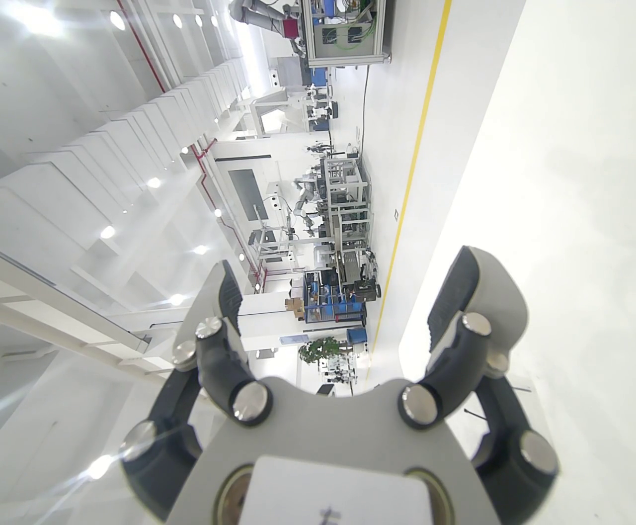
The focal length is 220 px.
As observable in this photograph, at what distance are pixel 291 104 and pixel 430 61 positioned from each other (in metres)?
4.857

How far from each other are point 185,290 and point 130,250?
6.333ft

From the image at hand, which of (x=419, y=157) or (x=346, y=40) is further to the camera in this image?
(x=346, y=40)

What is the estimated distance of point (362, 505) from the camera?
1.65 inches

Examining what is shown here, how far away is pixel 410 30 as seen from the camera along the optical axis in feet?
6.481

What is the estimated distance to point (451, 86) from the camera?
1.492 m

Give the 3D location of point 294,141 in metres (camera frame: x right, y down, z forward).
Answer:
(-1.133, -2.760, 5.846)

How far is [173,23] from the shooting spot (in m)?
4.273

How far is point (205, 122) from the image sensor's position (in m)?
4.735

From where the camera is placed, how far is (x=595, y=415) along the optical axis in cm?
19.5

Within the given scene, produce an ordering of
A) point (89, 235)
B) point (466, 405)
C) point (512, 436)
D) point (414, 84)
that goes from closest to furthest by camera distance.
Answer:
point (512, 436) < point (466, 405) < point (414, 84) < point (89, 235)

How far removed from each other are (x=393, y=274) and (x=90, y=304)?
5230mm

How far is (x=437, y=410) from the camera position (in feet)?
0.187

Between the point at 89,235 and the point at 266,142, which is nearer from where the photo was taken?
the point at 89,235

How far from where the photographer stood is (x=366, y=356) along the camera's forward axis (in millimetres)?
5968

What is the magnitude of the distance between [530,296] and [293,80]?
656.1cm

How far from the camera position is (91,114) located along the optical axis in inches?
139.00

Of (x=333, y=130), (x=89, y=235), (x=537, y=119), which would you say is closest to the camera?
(x=537, y=119)

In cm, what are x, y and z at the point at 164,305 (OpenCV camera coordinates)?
(-409.3, 141.8, 523.0)

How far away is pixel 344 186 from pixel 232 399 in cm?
428.8

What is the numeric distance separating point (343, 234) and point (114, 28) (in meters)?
5.302

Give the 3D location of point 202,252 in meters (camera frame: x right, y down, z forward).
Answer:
(-3.558, 0.192, 5.844)

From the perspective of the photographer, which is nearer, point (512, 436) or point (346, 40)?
point (512, 436)
